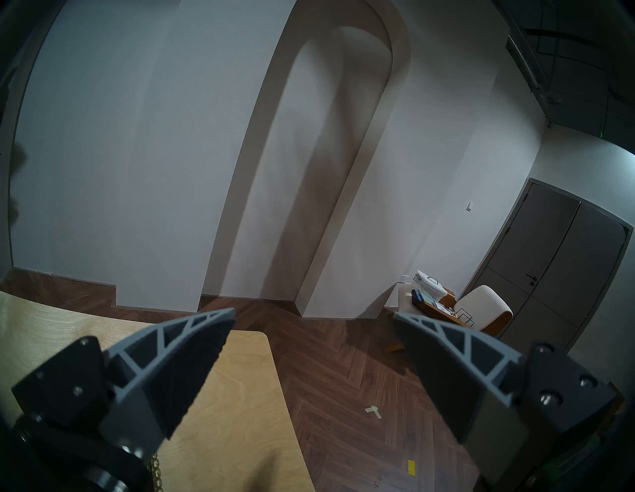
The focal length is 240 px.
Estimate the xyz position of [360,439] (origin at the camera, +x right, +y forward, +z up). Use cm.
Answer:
(23.4, 110.4, -98.6)

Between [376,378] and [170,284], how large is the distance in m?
1.449

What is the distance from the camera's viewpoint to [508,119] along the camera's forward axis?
2122 millimetres

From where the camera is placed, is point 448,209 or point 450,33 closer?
point 450,33

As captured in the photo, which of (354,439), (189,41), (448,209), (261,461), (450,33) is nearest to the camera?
(261,461)

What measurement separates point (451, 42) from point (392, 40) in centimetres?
43.2

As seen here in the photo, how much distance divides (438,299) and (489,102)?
188.9 cm

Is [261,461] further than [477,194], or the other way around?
[477,194]

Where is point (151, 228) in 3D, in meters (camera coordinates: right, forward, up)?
(-0.855, 1.199, 0.090)

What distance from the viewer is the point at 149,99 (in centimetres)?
94.1

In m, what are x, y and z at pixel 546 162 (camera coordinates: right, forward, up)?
(2.913, 2.476, 1.043)

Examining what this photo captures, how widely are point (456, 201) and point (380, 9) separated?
5.840 feet

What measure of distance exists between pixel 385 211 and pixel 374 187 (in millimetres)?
228

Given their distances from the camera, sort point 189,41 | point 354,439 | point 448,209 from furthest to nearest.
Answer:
point 448,209, point 354,439, point 189,41

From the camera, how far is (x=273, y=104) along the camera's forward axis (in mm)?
1332

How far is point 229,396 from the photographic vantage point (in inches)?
14.76

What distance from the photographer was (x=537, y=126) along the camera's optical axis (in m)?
2.384

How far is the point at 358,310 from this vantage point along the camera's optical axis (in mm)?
2117

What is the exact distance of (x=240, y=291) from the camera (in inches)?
70.06

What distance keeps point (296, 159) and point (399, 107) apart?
732mm

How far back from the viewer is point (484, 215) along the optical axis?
258.4cm

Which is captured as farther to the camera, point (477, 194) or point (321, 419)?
point (477, 194)

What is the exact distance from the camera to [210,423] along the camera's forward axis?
32.0 cm
